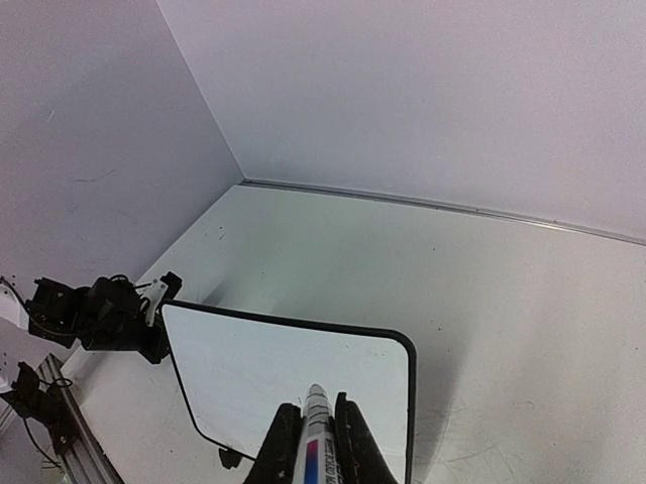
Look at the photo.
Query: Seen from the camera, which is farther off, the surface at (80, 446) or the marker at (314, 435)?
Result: The surface at (80, 446)
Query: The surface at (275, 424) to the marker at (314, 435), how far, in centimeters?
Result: 1.1 cm
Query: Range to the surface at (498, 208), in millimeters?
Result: 583 mm
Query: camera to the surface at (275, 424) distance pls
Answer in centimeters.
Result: 8.2 cm
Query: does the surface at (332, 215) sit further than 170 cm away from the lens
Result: No
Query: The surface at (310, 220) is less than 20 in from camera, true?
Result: No
